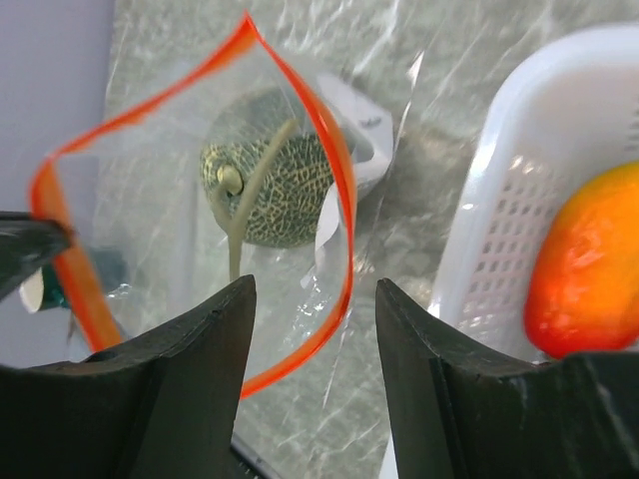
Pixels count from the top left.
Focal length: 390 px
(1) Say the depth of point (522, 342).
Solution: Approximately 244 mm
(2) I need the actual distance from point (350, 77) to point (48, 129), not the on-screen one.
Solution: Approximately 508 mm
(3) quick q: point (350, 77) under 210 mm from the cam?
Solution: No
(4) Can you tell how much farther the camera is from point (48, 129) than from point (202, 387)?
Solution: Approximately 496 mm
(5) How far is point (86, 18) located from point (193, 413)?
Solution: Approximately 697 mm
